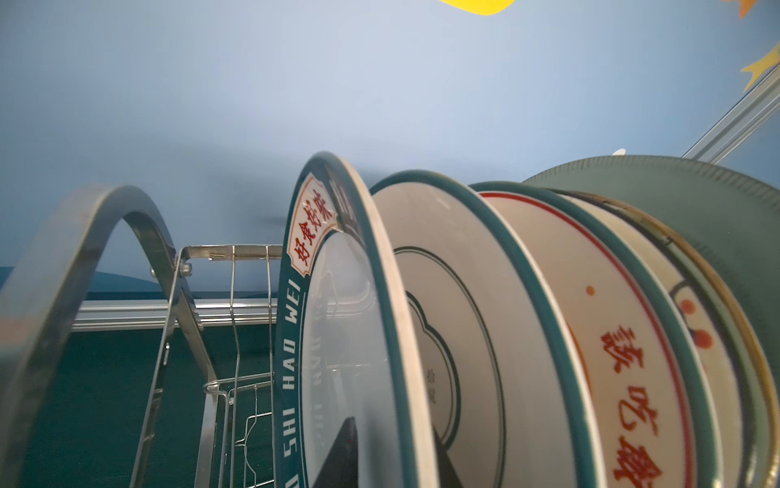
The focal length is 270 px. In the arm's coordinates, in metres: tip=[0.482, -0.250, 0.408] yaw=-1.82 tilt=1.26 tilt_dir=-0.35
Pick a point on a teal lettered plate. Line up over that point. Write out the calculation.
Teal lettered plate: pixel (291, 338)
Spot straight below the gripper: (373, 438)
Offset right in the picture ≈ -0.040 m
Offset up in the picture ≈ 0.068 m
Picture right, in the arm's axes = (cos(yaw), sin(yaw)) = (cos(-1.82), sin(-1.82)) = (-0.247, -0.969)
Picture up, in the arm's axes = (-sin(yaw), cos(yaw)) = (0.969, -0.247)
Move = offset right × picture right + offset up × picture up = -0.040 × (-0.247, -0.969) + 0.068 × (0.969, -0.247) = (0.076, 0.022) m
Goal = tip + move = (0.482, -0.250) + (0.076, 0.022) = (0.558, -0.228) m
Length of the move = √(0.076² + 0.022²) = 0.079 m
Lined up to begin with (within 0.02 m)? 0.079 ≥ 0.02, so no
